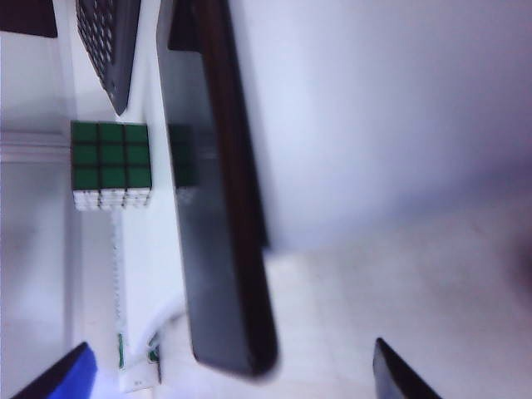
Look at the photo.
Measured directly from the gripper's fingertips, is the cube @ <110, 165> more than 0.5 m away? -> no
Judging by the camera view, is the phone @ <218, 191> farther away than 0.02 m from the gripper's fingertips, straight-line? -> yes
